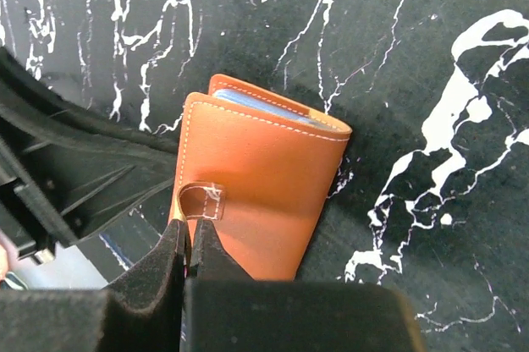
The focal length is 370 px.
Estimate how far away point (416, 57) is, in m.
0.14
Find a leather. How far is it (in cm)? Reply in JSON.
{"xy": [259, 159], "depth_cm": 16.3}
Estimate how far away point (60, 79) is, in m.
0.33
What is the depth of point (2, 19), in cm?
38.2
